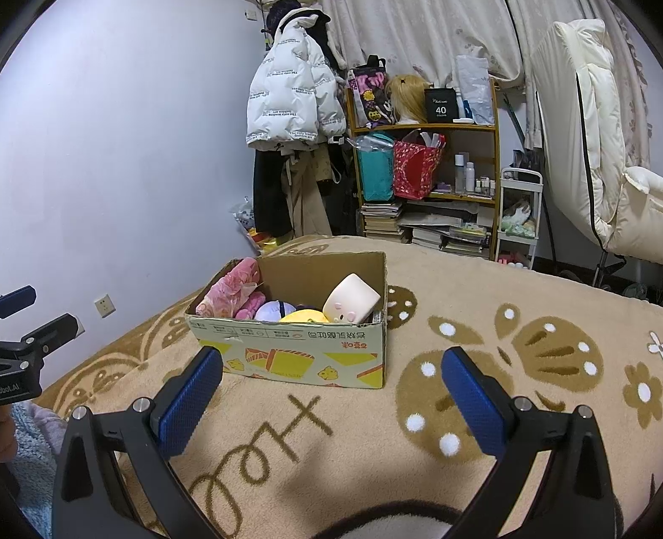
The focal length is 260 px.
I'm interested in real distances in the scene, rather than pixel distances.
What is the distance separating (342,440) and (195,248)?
50.35 inches

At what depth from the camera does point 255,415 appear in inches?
10.71

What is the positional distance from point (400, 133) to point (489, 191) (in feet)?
1.61

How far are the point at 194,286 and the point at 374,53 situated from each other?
159.7 cm

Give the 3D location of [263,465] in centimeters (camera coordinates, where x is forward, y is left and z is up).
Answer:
(21.1, 7.3, -20.7)

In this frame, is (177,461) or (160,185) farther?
(160,185)

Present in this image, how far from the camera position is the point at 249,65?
117.9cm

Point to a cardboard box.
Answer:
(291,352)

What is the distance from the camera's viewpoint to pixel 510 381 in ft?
0.81

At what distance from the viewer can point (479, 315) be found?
36.8 cm

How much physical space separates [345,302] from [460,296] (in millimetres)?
235

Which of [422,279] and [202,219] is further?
[202,219]

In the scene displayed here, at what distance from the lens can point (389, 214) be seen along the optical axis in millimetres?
1226

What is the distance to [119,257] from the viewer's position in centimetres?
92.2

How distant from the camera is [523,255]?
3.441ft

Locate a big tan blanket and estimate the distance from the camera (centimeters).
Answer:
[481,297], 40.6 centimeters

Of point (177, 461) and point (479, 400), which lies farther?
point (177, 461)

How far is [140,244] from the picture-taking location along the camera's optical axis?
39.36 inches

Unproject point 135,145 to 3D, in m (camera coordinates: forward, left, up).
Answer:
(0.857, 0.917, 0.584)
